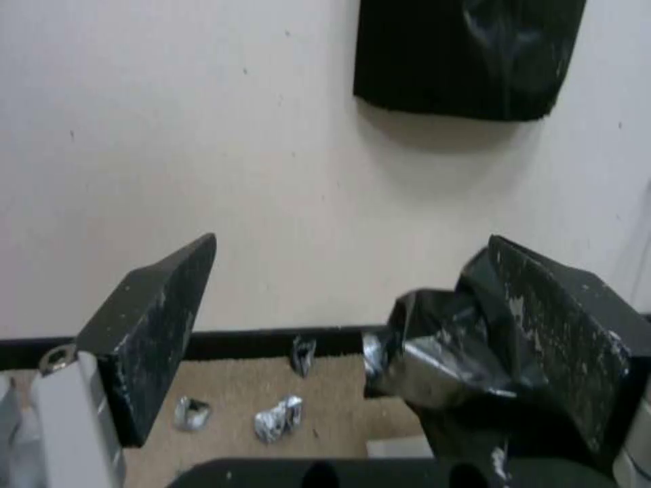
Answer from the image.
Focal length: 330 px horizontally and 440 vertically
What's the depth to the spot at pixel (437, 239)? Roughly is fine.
62 cm, roughly.
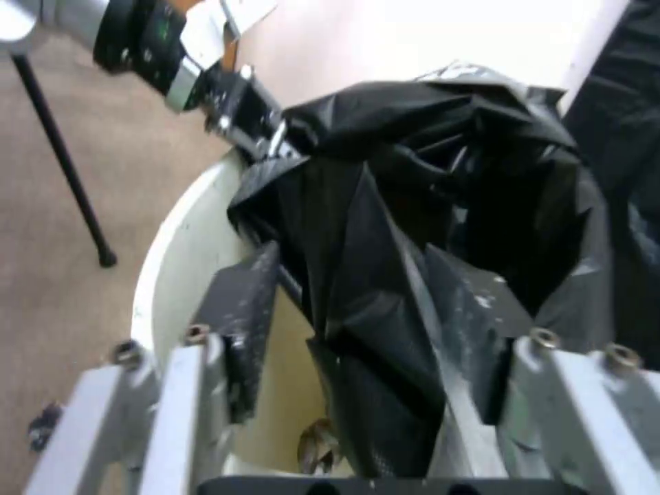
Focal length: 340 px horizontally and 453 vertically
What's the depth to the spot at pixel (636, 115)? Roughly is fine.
35 cm, roughly.
